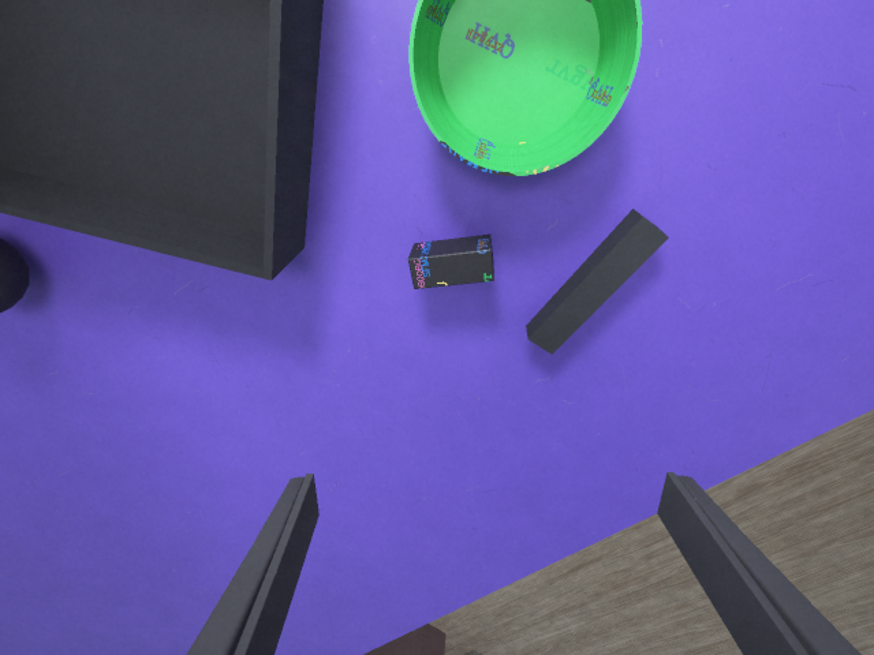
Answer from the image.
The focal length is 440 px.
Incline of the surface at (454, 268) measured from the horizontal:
0 deg
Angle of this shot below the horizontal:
59 deg
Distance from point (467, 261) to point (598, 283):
3.6 in
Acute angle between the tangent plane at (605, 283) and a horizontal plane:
0 deg
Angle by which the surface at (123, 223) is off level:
90 deg
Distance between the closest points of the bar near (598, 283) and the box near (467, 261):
2.0 in
